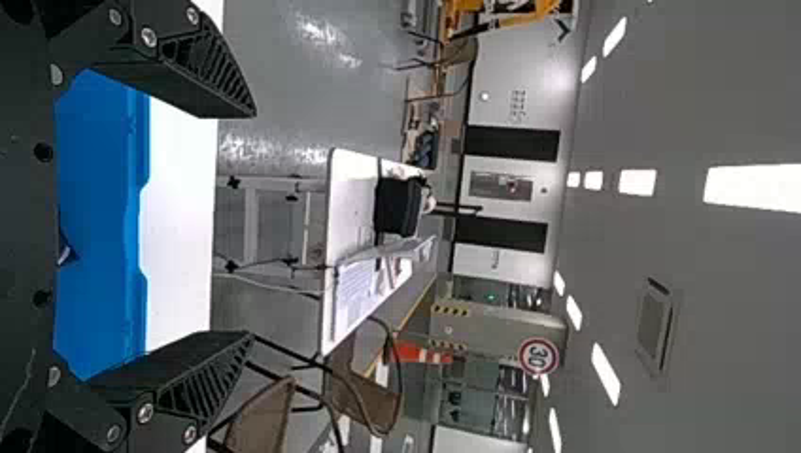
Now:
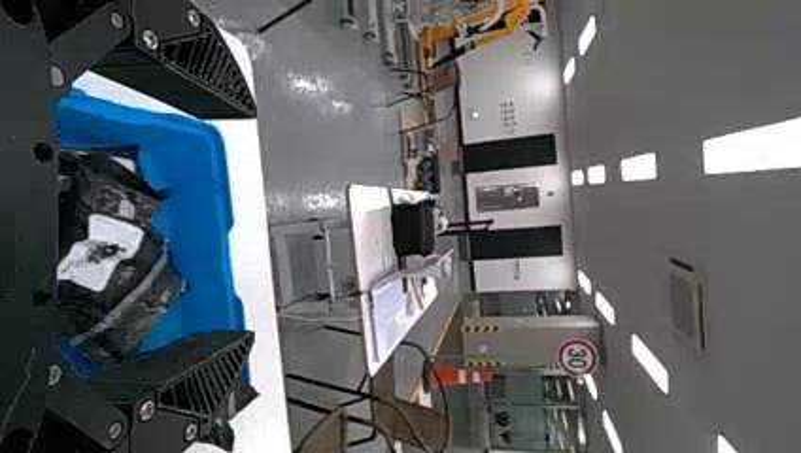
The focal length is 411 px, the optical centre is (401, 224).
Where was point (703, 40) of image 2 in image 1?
[734, 63]
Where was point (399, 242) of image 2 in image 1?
[380, 217]
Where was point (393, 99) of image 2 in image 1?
[405, 63]
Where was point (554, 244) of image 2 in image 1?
[537, 241]
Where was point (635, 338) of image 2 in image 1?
[597, 347]
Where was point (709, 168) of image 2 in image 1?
[708, 197]
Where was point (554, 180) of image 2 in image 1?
[550, 177]
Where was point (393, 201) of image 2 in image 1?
[382, 172]
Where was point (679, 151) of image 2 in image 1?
[681, 173]
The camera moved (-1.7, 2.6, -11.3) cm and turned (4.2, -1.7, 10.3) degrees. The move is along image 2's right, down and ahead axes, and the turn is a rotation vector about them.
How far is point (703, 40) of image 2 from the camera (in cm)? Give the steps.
In image 1: (734, 63)
Lens distortion: small
With the camera's turn undone = (734, 63) rotated by (-4.2, 1.7, -10.3) degrees = (712, 37)
Disparity in x = 712 - 703 = 9 px, too small to triangulate
Depth ≈ 310.4 cm
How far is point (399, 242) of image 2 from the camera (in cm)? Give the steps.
In image 1: (380, 217)
Lens distortion: small
With the camera's turn undone = (380, 217) rotated by (-4.2, 1.7, -10.3) degrees = (394, 250)
Disparity in y = 250 - 242 = 8 px, too small to triangulate
Depth ≈ 159.9 cm
